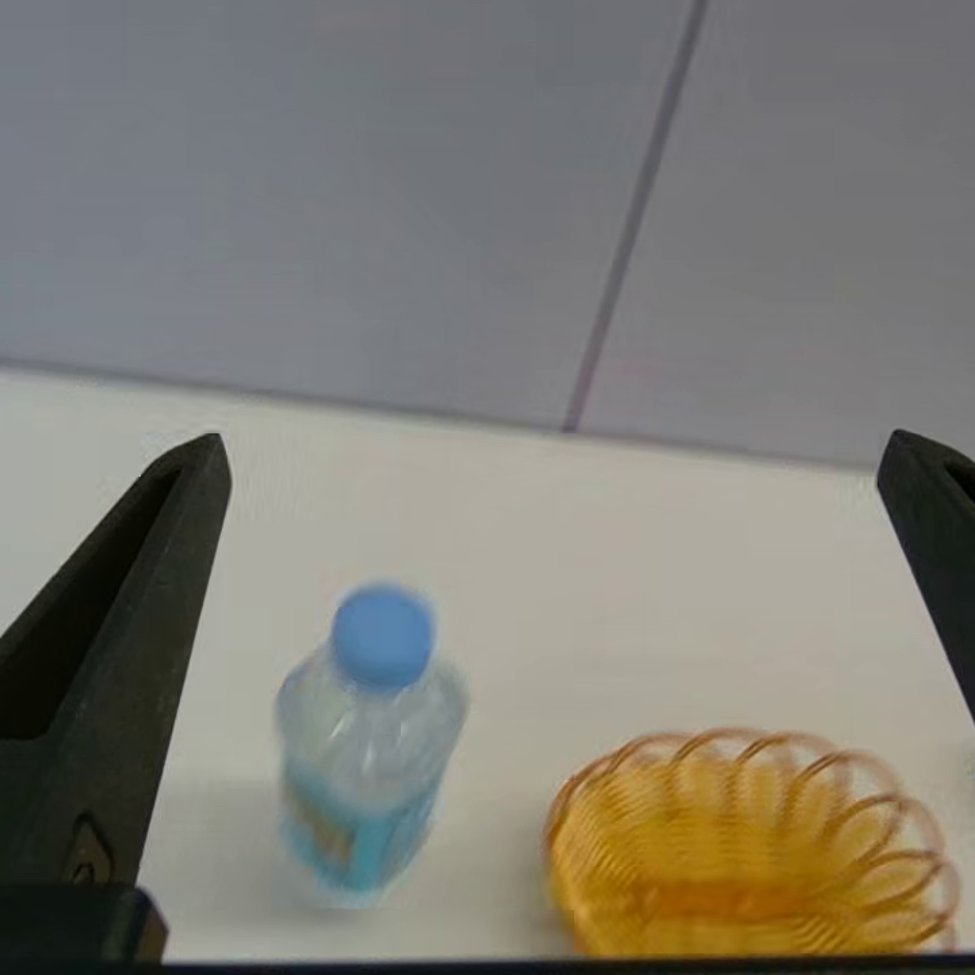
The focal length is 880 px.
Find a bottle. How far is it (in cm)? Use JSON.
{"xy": [370, 699], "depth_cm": 29.1}
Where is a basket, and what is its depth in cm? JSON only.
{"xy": [742, 841], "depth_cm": 41.9}
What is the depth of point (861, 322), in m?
0.56
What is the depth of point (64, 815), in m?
0.07
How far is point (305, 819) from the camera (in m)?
0.33
